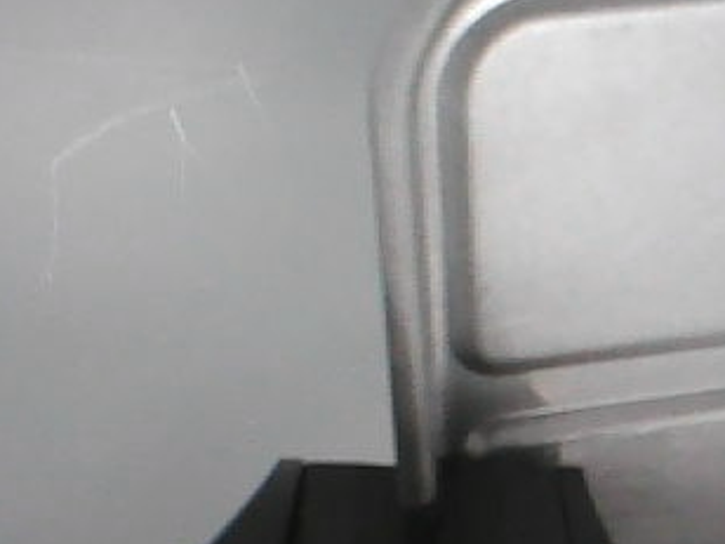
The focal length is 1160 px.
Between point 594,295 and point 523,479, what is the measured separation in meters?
0.022

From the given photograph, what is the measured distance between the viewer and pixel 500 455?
11.7 cm

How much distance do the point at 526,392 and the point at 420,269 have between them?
0.018 m

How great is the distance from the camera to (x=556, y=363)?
0.122 m

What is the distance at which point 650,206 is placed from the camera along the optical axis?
119 millimetres

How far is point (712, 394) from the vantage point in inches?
4.97

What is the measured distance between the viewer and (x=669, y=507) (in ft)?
0.423

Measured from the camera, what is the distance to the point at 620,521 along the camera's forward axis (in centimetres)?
12.8

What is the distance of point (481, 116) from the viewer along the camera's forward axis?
11.6 cm

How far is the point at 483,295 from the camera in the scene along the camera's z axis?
0.119 metres

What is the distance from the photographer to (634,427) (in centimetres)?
12.5

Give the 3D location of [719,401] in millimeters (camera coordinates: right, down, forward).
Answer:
(39, 14, 126)

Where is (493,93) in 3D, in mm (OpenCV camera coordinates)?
(13, -18, 116)

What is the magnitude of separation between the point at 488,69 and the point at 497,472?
0.040 meters

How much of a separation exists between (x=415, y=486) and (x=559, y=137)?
0.038m

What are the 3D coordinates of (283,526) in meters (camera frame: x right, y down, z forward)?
(-0.007, 0.023, 0.104)

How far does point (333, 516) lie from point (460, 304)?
0.026 metres
